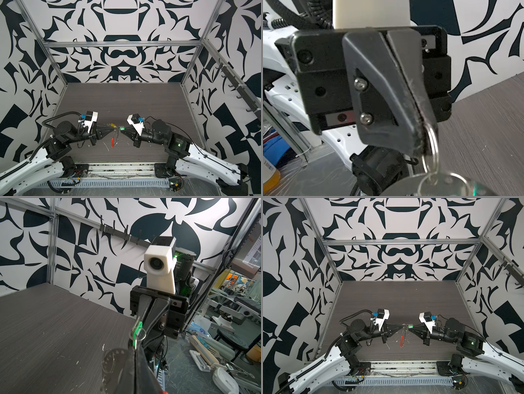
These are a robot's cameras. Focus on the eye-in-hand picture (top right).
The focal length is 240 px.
please estimate depth for the point at (473, 142)
Answer: The depth of the point at (473, 142) is 555 millimetres.
I need the actual distance from the point at (473, 142) to the point at (387, 137), not the on-screen one.
Answer: The point at (473, 142) and the point at (387, 137) sit about 458 millimetres from each other.
dist the point at (358, 165) to the point at (309, 189)?
Answer: The straight-line distance between the point at (358, 165) and the point at (309, 189) is 297 millimetres.
does the point at (387, 137) sit further than 100 millimetres away from the lens
Answer: Yes.
Is the point at (383, 60) farther from the camera than the point at (277, 50), or is it the other way around?
Answer: Of the point at (383, 60) and the point at (277, 50), the one with the larger depth is the point at (277, 50).
